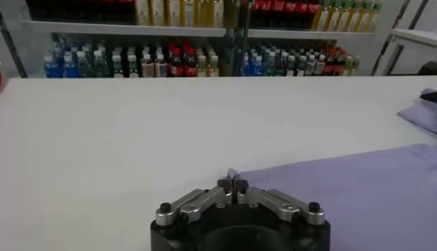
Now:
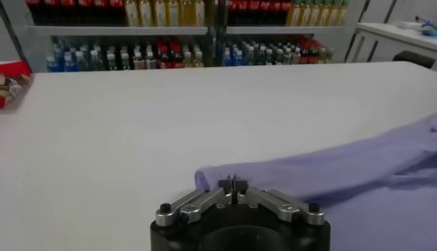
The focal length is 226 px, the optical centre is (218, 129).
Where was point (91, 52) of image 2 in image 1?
[95, 52]
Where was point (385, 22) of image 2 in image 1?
[411, 28]
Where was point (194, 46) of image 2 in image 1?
[210, 50]
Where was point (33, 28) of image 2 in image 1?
[29, 23]
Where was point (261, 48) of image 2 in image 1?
[283, 54]
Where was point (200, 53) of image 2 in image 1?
[216, 57]
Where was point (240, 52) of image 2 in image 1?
[259, 58]
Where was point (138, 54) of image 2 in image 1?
[147, 57]
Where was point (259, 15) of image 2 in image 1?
[283, 17]
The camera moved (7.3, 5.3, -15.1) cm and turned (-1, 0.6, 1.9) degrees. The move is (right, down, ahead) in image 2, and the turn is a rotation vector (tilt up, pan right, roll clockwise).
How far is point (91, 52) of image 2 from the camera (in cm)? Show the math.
Same point in image 1: (95, 52)
Lens distortion: small
Without the rotation = (95, 52) rotated by (1, -0.6, -1.9) degrees = (89, 51)
Shift in x = 89 - 91 = -2 px, too small to triangulate
Depth ≈ 121.7 cm
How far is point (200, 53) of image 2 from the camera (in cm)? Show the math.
Same point in image 1: (216, 57)
Lens distortion: small
Without the rotation = (216, 57) rotated by (1, -0.6, -1.9) degrees = (211, 53)
Shift in x = 211 - 200 = 11 px
Pixels from centre = 211 - 218 = -7 px
Depth = (focal length · move right - pixels from centre · move ahead) / shift = (226 · 7.3 - (-7) · (-15.1)) / 11 = (1649.8 - 105.7) / 11 = 1544.1 / 11 = 140.4 cm
